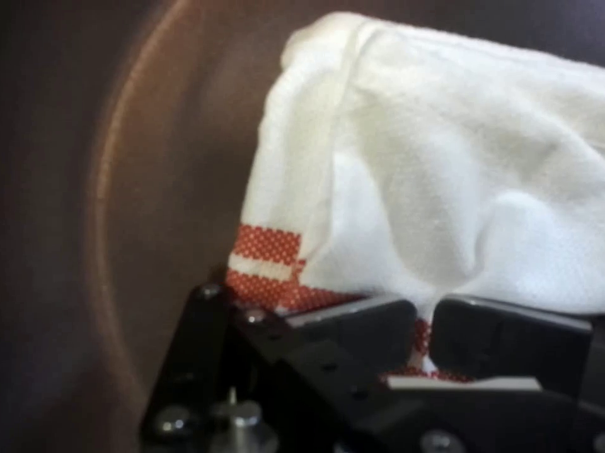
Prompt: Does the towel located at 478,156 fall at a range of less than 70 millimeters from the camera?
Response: No.

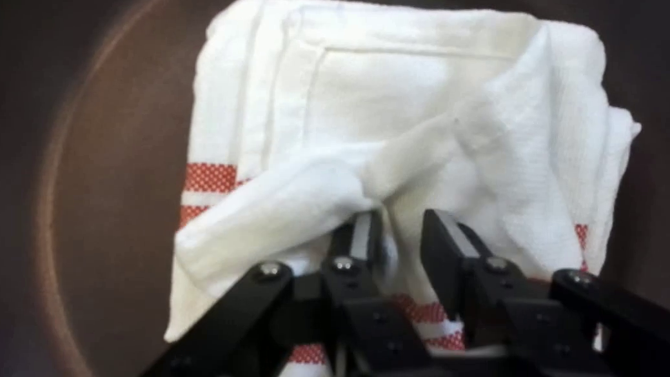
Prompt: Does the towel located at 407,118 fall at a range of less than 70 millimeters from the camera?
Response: No.

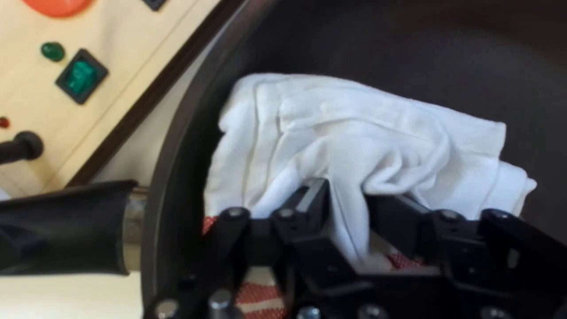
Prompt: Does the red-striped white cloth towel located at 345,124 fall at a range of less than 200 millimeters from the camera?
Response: Yes.

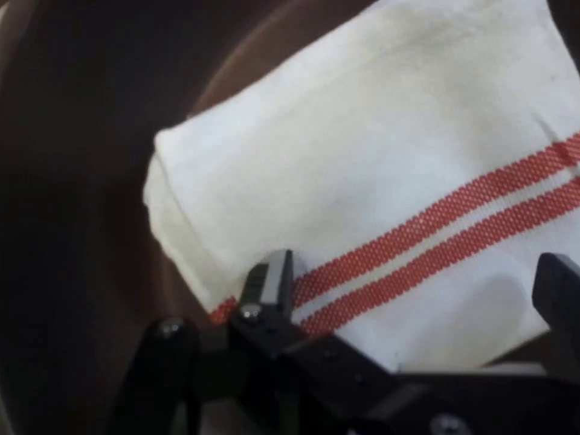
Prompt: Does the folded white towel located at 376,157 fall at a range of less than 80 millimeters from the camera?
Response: No.

